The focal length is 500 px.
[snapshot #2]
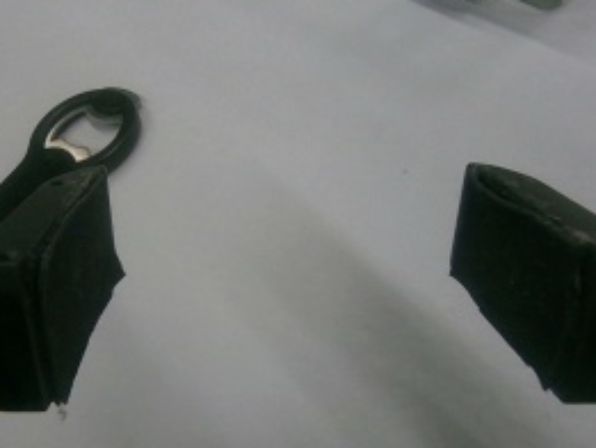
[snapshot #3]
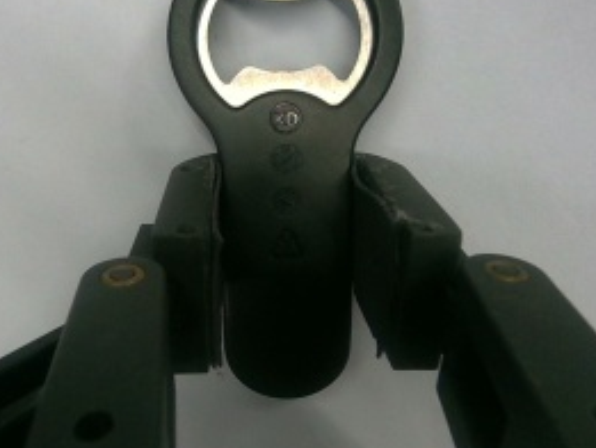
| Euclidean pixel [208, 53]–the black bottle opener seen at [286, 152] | 2 centimeters |
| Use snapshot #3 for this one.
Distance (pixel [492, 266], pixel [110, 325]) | 5 centimeters |
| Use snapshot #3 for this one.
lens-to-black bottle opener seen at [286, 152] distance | 9 centimeters |
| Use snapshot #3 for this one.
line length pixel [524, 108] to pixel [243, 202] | 6 centimeters |
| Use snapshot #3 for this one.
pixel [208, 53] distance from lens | 8 centimeters |
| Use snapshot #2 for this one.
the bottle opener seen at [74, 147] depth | 19 centimeters |
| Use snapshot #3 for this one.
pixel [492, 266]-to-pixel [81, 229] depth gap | 4 centimeters |
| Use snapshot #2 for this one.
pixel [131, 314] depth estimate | 15 centimeters |
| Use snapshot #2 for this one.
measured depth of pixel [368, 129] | 17 centimeters |
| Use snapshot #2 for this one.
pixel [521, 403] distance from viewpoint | 12 centimeters |
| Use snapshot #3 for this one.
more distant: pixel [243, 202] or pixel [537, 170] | pixel [537, 170] |
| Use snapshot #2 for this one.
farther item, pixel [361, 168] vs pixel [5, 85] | pixel [5, 85] |
